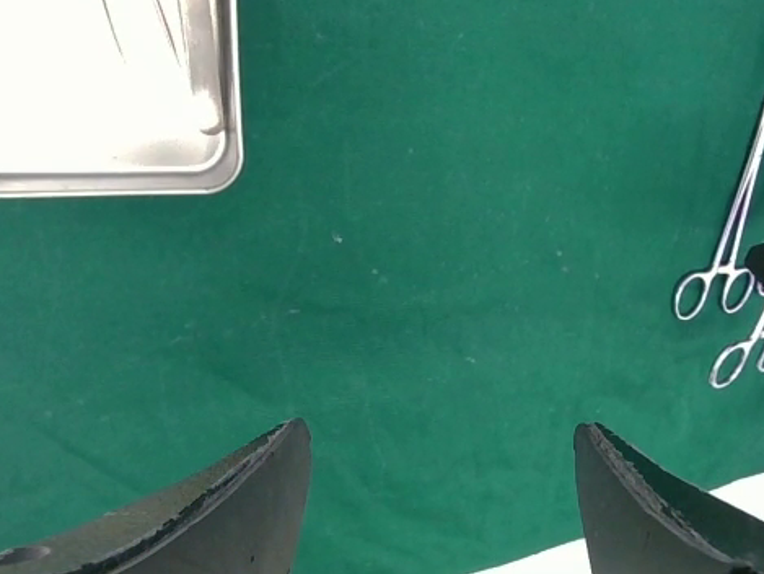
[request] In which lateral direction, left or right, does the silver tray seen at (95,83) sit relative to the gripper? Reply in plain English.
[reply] Left, no doubt.
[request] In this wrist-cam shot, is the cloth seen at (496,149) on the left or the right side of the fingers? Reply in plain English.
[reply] Right!
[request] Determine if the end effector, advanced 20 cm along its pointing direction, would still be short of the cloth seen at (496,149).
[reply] no
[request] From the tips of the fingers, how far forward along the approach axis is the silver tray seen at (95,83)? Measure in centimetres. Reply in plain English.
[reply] 11.6 cm in the pointing direction.
